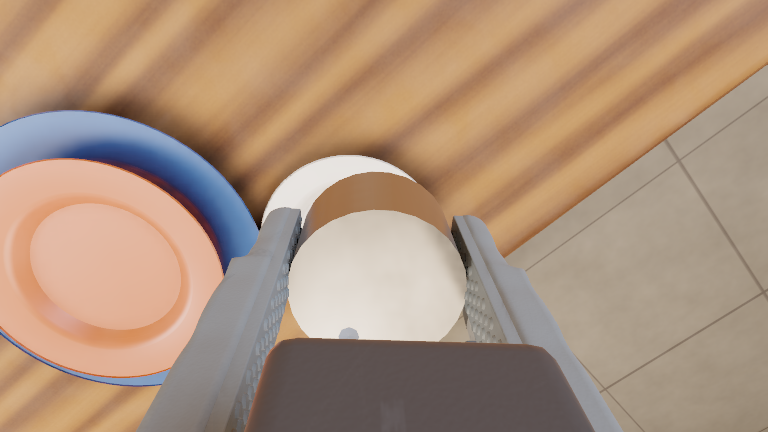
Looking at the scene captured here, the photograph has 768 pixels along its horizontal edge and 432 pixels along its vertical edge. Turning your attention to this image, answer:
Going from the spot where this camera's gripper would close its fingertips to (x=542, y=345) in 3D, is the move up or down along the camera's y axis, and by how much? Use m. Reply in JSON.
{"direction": "down", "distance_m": 0.022}

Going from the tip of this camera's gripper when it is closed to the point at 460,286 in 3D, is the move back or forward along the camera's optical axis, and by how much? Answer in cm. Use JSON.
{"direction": "back", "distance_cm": 2.9}

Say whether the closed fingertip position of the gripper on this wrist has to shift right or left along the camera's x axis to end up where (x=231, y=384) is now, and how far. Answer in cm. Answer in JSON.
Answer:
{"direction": "left", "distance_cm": 2.5}

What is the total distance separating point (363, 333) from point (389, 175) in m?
0.05

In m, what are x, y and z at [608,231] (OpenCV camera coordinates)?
(0.682, 0.047, 1.403)

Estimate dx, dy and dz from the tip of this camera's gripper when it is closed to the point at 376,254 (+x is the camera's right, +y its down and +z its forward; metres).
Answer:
(0.001, 0.005, -0.035)

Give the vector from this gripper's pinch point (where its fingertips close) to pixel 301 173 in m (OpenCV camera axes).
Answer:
(-0.062, -0.040, 0.197)

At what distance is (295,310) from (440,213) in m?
0.06

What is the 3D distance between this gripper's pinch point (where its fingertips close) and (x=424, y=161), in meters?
0.22

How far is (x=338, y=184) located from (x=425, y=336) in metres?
0.06

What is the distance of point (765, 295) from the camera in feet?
4.97

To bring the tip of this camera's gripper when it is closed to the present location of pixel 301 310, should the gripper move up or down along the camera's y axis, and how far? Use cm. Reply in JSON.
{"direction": "down", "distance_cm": 2.3}

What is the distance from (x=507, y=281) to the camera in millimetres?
124

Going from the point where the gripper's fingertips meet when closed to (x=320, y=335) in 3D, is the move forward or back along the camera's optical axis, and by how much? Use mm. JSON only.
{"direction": "back", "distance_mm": 24}

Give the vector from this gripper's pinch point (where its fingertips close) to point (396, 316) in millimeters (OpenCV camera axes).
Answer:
(7, 25, -26)

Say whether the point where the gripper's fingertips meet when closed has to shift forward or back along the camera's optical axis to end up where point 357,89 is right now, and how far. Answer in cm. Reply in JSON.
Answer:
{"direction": "forward", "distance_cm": 18.9}

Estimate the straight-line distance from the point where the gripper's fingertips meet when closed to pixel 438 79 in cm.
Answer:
22.4

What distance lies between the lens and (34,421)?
0.48m

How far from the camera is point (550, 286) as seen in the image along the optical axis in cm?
147.5

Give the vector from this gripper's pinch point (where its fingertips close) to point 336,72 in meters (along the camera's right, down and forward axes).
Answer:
(-0.033, -0.116, 0.184)
